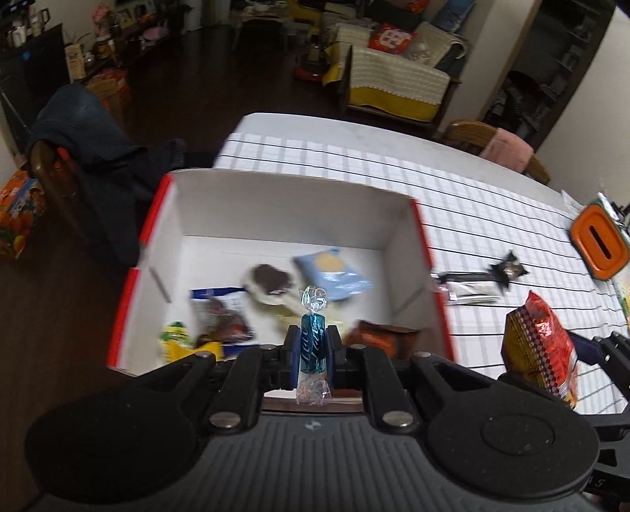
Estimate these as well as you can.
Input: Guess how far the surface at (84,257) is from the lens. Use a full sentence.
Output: The estimated depth of the surface at (84,257) from the camera is 1.078 m.
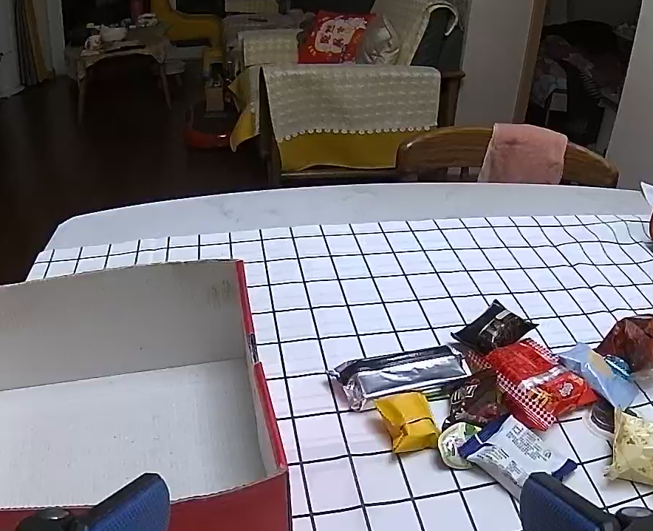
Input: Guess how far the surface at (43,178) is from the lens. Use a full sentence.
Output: The estimated depth of the surface at (43,178) from the camera is 2.619 m.
